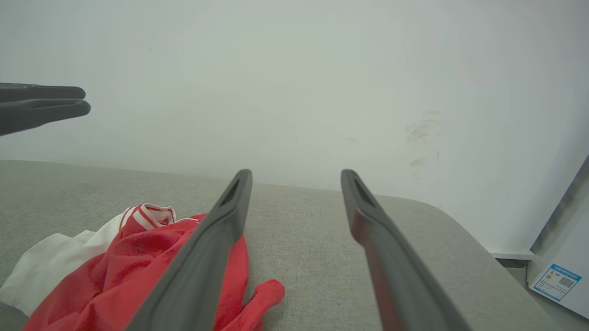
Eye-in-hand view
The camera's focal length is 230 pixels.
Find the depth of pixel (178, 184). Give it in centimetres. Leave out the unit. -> 43.7
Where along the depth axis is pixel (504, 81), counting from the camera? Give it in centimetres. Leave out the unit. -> 56.5
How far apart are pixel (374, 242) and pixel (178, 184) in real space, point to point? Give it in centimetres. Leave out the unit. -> 44.3
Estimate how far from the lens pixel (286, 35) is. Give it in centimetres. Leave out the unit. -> 54.5
